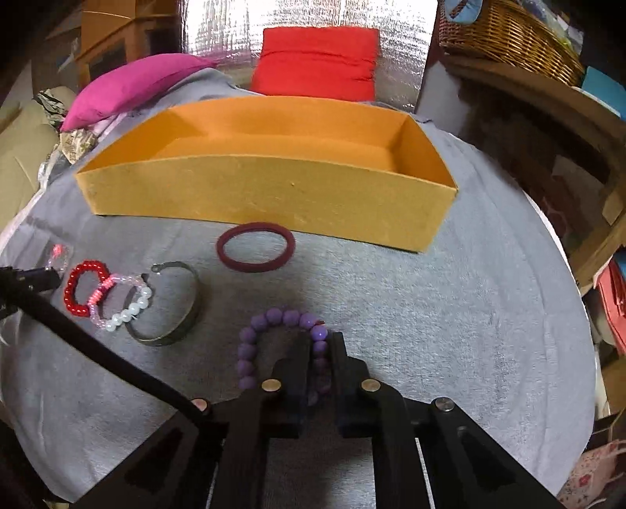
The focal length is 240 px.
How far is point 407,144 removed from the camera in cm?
24.9

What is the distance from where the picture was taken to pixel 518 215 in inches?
9.71

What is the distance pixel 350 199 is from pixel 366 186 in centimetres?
1.5

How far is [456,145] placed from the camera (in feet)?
1.152

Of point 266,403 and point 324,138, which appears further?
point 324,138

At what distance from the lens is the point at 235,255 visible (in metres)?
0.161

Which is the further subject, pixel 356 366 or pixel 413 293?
pixel 413 293

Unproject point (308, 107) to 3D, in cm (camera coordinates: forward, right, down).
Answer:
(26.0, -1.1, -22.1)

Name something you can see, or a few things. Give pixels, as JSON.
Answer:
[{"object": "purple round-bead bracelet", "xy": [273, 333]}]

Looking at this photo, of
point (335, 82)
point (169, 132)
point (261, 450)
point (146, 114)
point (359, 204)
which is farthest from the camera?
point (335, 82)

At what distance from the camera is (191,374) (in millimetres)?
110

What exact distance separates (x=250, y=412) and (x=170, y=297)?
10.8cm

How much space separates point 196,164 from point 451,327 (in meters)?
0.205

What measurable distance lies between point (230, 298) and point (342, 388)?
92 mm

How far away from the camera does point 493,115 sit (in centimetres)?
61.2

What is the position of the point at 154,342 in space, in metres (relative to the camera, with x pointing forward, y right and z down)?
(0.114, -0.095, 0.039)

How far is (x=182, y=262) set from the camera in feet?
0.491

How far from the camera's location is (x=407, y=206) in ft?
0.474
